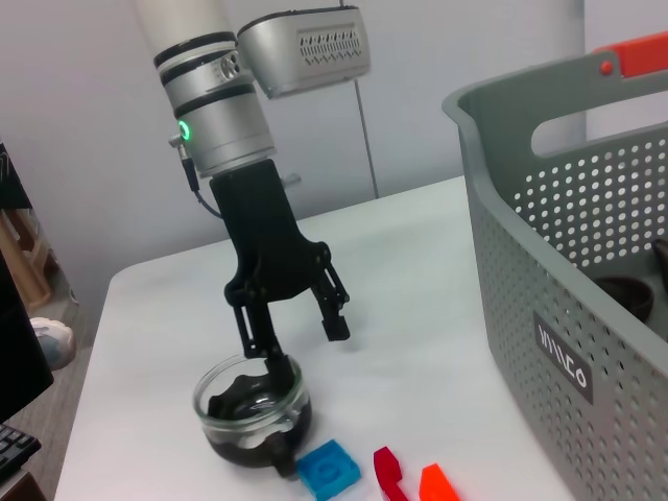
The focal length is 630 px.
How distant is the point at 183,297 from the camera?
2.136ft

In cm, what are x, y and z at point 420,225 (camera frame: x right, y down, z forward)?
(8.6, -3.1, 68.4)

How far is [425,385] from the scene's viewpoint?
45.5 centimetres

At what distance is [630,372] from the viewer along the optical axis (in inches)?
9.58

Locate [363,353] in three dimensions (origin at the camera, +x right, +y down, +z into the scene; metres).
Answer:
(0.019, 0.079, 0.504)

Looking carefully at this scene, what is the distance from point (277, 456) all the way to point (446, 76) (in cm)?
54.4

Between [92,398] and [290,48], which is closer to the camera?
[290,48]

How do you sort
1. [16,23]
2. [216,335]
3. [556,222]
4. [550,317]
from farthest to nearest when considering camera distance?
[16,23], [216,335], [556,222], [550,317]

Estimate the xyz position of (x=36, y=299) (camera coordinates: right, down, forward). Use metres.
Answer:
(-1.014, 0.148, 2.128)

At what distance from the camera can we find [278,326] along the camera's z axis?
1.853 feet

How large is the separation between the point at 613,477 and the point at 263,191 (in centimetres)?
25.5

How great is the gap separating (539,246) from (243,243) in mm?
194

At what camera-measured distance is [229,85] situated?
39.7 centimetres

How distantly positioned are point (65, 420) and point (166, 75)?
133.8cm

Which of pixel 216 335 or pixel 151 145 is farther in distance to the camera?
pixel 151 145

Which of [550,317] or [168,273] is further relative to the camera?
[168,273]

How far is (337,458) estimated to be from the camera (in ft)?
1.32

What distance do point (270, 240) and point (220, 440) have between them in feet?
0.42

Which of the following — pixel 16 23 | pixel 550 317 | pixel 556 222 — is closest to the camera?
pixel 550 317

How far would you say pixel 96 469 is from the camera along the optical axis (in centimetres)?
44.8

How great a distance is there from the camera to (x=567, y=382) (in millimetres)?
311

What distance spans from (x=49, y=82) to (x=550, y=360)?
636 mm

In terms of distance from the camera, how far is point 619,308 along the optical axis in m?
0.24
